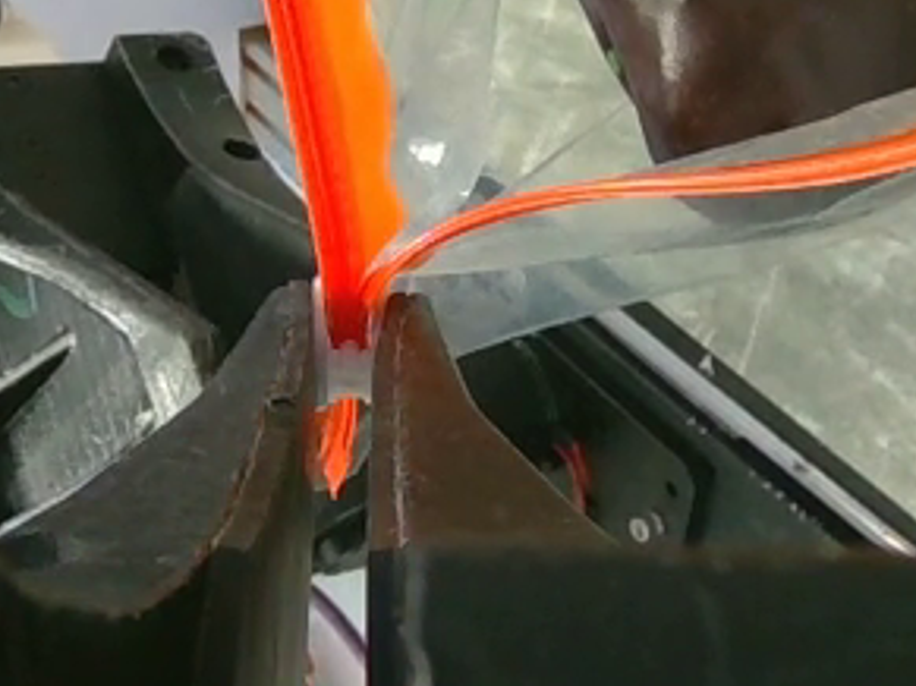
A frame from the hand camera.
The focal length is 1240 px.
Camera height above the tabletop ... 28.1 centimeters
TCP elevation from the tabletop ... 22.1 centimeters
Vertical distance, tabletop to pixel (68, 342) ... 24.5 centimeters
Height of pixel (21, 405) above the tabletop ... 25.1 centimeters
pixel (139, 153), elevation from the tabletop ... 21.1 centimeters
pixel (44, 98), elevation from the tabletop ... 22.4 centimeters
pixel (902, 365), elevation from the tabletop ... 0.0 centimeters
